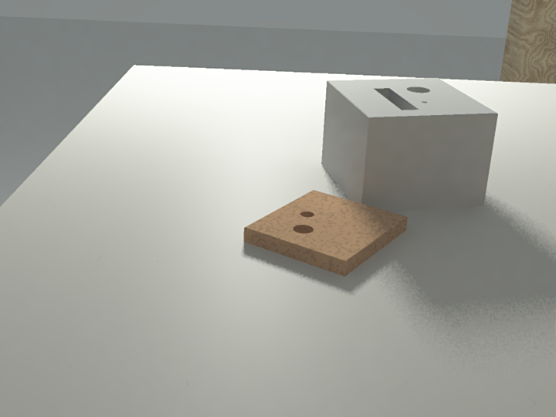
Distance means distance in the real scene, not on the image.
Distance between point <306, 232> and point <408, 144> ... 10.3 cm
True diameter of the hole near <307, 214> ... 1.0 cm
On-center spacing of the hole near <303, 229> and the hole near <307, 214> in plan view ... 2.5 cm
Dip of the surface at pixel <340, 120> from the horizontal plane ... 90 deg
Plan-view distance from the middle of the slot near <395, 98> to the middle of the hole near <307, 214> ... 10.7 cm
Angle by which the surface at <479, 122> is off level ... 90 deg
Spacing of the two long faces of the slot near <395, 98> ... 1.4 cm
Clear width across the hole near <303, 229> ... 1.4 cm
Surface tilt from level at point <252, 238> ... 90 deg
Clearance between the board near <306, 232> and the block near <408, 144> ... 0.6 cm
